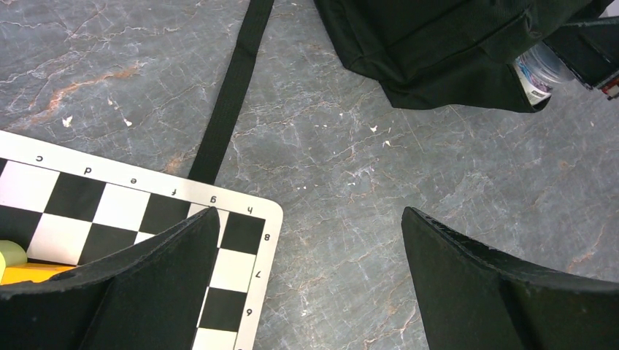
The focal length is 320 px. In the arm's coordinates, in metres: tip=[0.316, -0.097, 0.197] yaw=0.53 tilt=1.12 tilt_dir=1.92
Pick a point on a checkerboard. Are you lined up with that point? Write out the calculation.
Checkerboard: pixel (110, 211)
Where the gripper would land if lowered straight down: (251, 229)
Offset right in the picture ~ -0.126 m
Offset up in the picture ~ 0.015 m
Picture right, in the arm's axes = (cos(yaw), sin(yaw)) = (cos(0.53), sin(0.53)) = (0.863, 0.506)
Picture up, in the arm's axes = (-sin(yaw), cos(yaw)) = (-0.506, 0.863)
Move = offset right * picture right + offset up * picture up = -0.126 * (0.863, 0.506) + 0.015 * (-0.506, 0.863) = (-0.116, -0.051) m
New position = tip + move = (0.316, -0.097) + (-0.116, -0.051) = (0.200, -0.148) m
Distance to move = sqrt((-0.116)**2 + (-0.051)**2) = 0.127 m
Lined up (within 0.02 m)? 0.127 >= 0.02, so no
